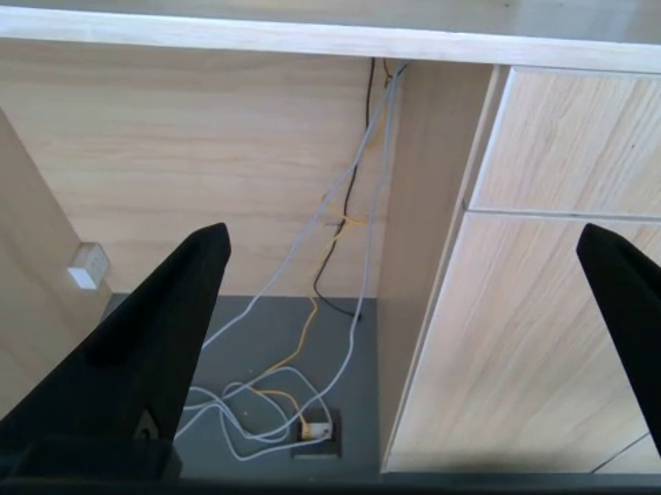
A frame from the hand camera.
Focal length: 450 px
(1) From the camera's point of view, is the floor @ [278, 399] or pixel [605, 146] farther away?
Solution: That would be the floor @ [278, 399].
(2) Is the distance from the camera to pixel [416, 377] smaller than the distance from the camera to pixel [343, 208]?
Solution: Yes.
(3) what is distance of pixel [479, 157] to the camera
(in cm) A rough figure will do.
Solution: Pixel [479, 157] sits about 35 centimetres away.
